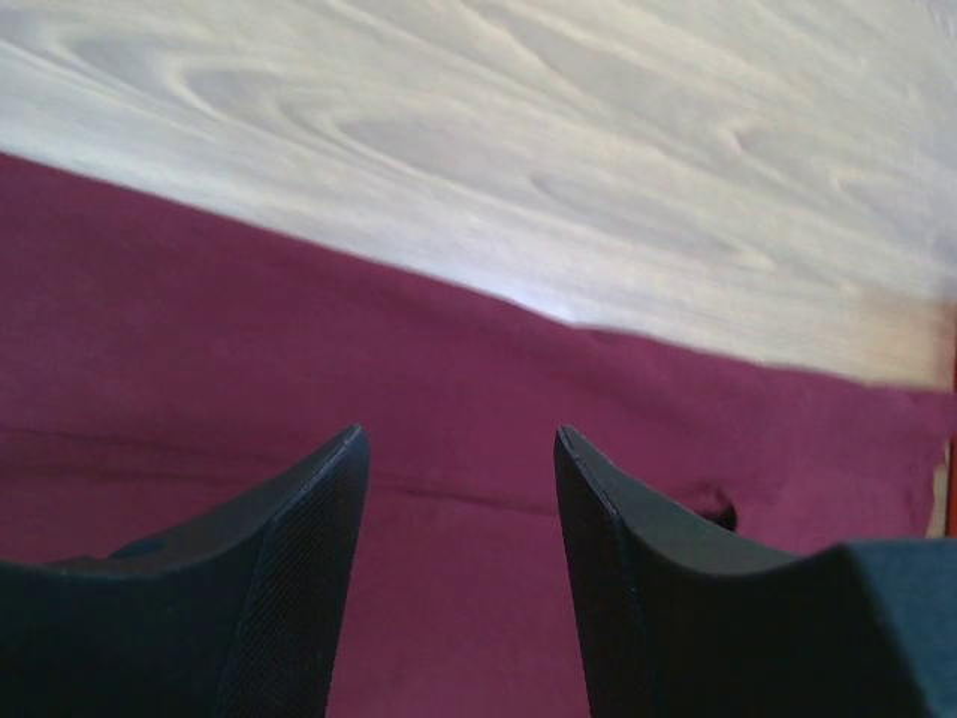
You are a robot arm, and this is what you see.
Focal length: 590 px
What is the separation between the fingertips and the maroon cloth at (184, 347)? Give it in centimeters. roughly 11.9cm
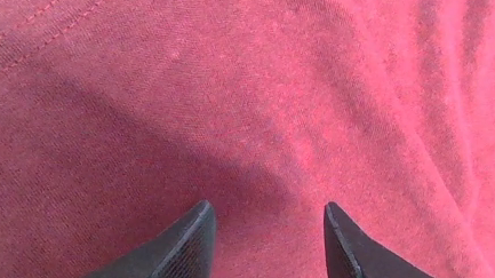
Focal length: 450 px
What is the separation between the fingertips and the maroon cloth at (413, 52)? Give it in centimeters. roughly 8.7cm
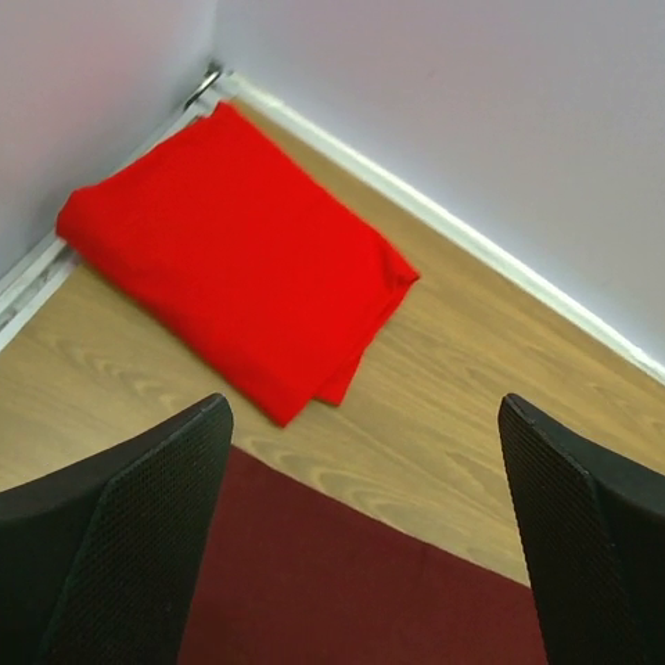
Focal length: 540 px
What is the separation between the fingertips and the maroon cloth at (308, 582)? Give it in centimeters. roughly 32.3cm
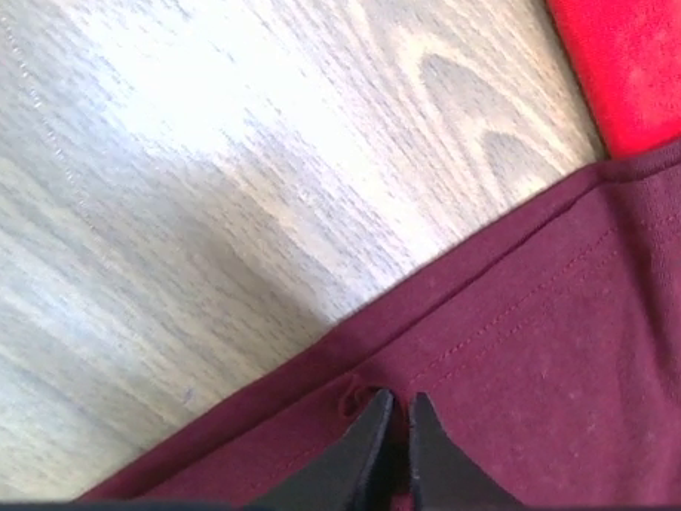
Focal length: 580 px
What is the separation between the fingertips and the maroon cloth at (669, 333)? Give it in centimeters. roughly 10.0cm
